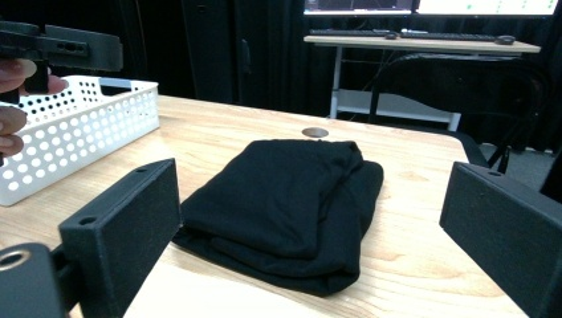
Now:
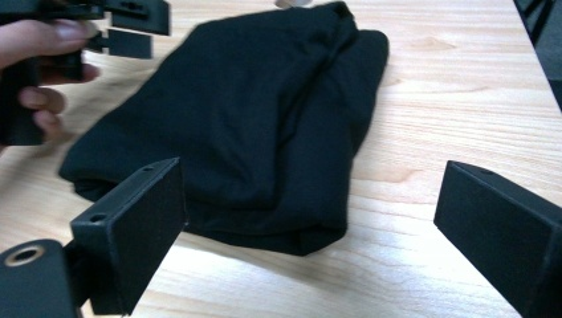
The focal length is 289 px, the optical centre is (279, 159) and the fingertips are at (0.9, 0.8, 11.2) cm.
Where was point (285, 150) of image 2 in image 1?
[320, 226]
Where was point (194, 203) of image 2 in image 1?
[259, 252]
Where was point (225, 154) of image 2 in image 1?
[280, 224]
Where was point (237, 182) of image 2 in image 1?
[291, 241]
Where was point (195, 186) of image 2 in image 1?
[264, 240]
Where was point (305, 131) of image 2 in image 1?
[333, 217]
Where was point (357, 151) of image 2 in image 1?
[362, 237]
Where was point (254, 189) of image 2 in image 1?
[304, 245]
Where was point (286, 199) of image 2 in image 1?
[322, 253]
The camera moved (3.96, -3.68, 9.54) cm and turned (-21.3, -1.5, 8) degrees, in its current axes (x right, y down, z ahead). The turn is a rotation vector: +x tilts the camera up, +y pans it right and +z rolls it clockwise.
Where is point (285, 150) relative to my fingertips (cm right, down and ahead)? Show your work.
Same point in image 1: (320, 226)
Lens distortion: small
With the camera's turn undone = (320, 226) rotated by (21.3, 1.5, -8) degrees = (329, 111)
Shift in x = 329 - 285 = 44 px
Pixels from centre = 329 - 279 = 50 px
Depth = (focal length × move right - pixels from centre × move ahead) / shift = (289 × 3.96 - 50 × 9.54) / 44 = (1144.44 - 477) / 44 = 667.44 / 44 = 15.2 cm
Right of the camera = (x - centre x) × depth / focal length = (285 - 279) × 15.2 / 289 = 0.3 cm
Down from the camera = (y - centre y) × depth / focal length = (150 - 159) × 15.2 / 289 = -0.5 cm
From the fingertips = (right, down, depth) - fingertips = (0.3, -0.5, 15.2) - (0.9, 0.8, 11.2) = (-0.6, -1.3, 4.0) cm
Between the fingers? no
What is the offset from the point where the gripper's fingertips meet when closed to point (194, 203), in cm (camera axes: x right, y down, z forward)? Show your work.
Same point in image 1: (259, 252)
Lens distortion: small
With the camera's turn undone = (259, 252) rotated by (21.3, 1.5, -8) degrees = (273, 143)
Shift in x = 273 - 194 = 79 px
Pixels from centre = 273 - 279 = -6 px
Depth = (focal length × move right - pixels from centre × move ahead) / shift = (289 × 3.96 - (-6) × 9.54) / 79 = (1144.44 - (-57.24)) / 79 = 1201.68 / 79 = 15.2 cm
Right of the camera = (x - centre x) × depth / focal length = (194 - 279) × 15.2 / 289 = -4.5 cm
Down from the camera = (y - centre y) × depth / focal length = (203 - 159) × 15.2 / 289 = 2.3 cm
From the fingertips = (right, down, depth) - fingertips = (-4.5, 2.3, 15.2) - (0.9, 0.8, 11.2) = (-5.4, 1.5, 4.0) cm
Between the fingers? no
